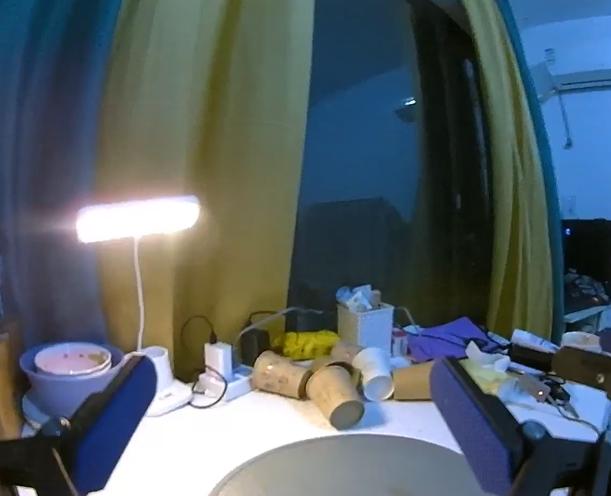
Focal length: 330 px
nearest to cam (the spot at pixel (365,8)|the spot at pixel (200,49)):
The spot at pixel (200,49)
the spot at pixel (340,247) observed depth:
102.9 cm
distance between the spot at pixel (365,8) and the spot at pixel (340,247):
102.3 cm
